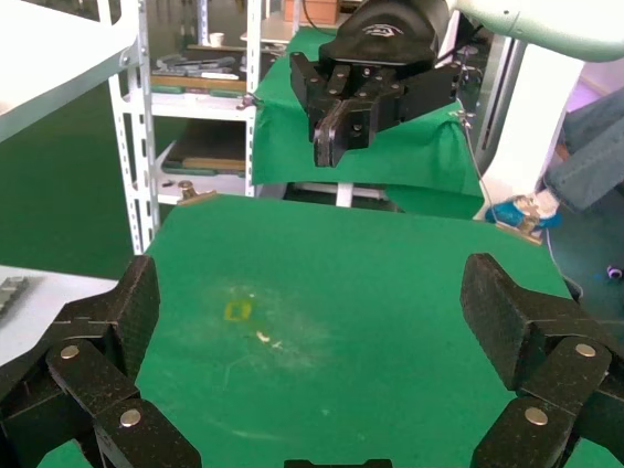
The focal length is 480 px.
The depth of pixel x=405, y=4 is 35.5 centimeters.
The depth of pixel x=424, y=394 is 51.5 centimeters.
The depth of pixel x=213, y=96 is 168.0 centimeters.
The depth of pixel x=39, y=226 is 209.7 centimeters.
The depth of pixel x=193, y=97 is 165.4 centimeters.
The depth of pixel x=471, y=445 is 47.0 centimeters.
